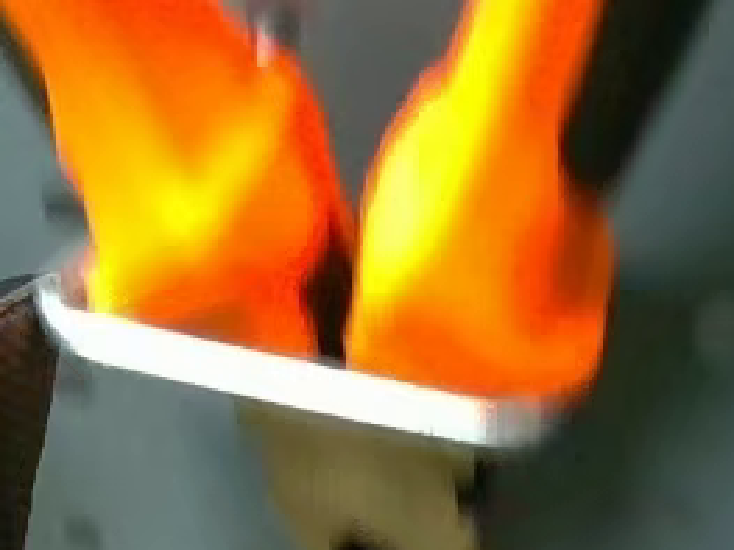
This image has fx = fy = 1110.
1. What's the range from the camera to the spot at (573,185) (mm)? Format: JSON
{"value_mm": 75}
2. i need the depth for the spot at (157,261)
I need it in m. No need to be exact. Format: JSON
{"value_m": 0.08}
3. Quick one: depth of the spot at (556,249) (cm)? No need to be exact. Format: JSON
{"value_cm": 8}
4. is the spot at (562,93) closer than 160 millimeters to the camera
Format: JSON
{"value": true}
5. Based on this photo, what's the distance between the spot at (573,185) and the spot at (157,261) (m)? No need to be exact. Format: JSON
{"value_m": 0.03}
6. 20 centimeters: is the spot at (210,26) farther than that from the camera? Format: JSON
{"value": false}
